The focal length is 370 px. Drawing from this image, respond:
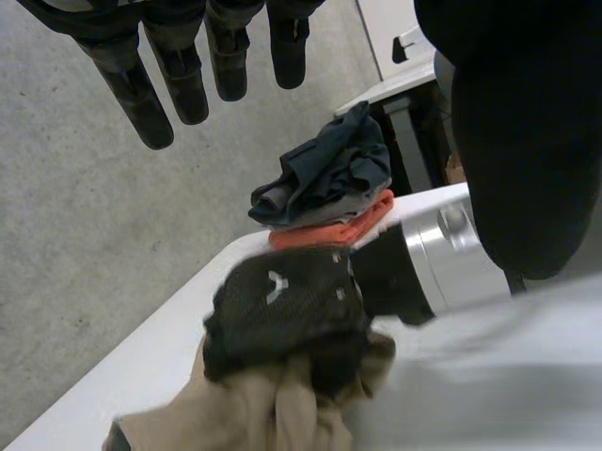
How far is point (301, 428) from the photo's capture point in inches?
8.28

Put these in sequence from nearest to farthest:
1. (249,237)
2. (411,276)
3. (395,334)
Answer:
(411,276), (395,334), (249,237)

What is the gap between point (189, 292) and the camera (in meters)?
0.755

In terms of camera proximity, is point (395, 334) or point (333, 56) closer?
point (395, 334)

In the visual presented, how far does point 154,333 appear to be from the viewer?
647 millimetres

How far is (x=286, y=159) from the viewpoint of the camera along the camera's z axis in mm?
559

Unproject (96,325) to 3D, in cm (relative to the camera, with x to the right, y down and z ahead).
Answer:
(-35.8, 16.9, 63.8)

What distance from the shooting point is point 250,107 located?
1.163 m

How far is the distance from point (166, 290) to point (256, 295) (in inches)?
23.53

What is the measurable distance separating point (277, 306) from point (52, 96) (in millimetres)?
658

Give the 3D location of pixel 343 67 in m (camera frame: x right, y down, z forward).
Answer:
(0.227, -0.877, 1.995)

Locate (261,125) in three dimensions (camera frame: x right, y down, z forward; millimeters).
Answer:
(-130, -337, 1204)

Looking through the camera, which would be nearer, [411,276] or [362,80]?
[411,276]

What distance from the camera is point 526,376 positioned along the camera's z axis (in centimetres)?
29.1

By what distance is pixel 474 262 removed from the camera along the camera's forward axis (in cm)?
19.8

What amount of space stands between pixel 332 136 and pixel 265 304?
15.90 inches

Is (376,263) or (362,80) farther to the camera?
(362,80)

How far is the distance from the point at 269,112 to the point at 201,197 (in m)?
0.492

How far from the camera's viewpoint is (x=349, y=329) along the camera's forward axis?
0.726 ft

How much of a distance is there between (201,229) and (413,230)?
74.2 centimetres

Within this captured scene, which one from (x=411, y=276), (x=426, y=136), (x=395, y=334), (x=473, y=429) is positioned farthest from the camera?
(x=426, y=136)

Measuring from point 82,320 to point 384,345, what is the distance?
56.9cm

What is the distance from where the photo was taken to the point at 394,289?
21.7 cm
